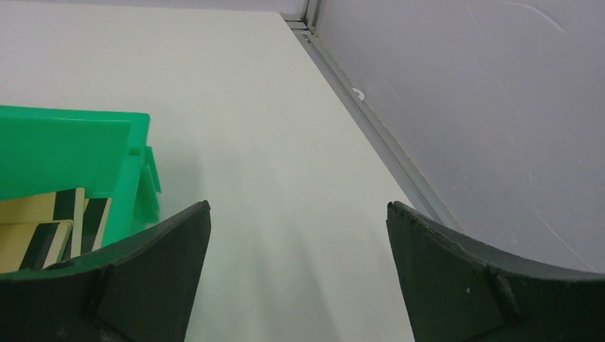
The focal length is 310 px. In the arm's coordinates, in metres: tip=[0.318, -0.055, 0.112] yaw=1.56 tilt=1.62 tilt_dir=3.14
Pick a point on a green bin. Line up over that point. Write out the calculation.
Green bin: pixel (68, 149)
Where the gripper would land: (270, 287)
Gap right in the image ≈ -0.144 m
Gap up in the image ≈ 0.057 m
Image right, in the arm's axes = (cos(yaw), sin(yaw)) = (cos(1.56), sin(1.56)) = (0.011, 1.000)
Image up, in the arm's axes = (-sin(yaw), cos(yaw)) = (-1.000, 0.011)
Move = gap right · image right + gap up · image up = -0.144 · (0.011, 1.000) + 0.057 · (-1.000, 0.011) = (-0.059, -0.143) m
Goal = tip + move = (0.318, -0.055) + (-0.059, -0.143) = (0.259, -0.198) m
Distance to move = √((-0.059)² + (-0.143)²) = 0.155 m
Lined up to begin with (within 0.02 m)? 0.155 ≥ 0.02, so no
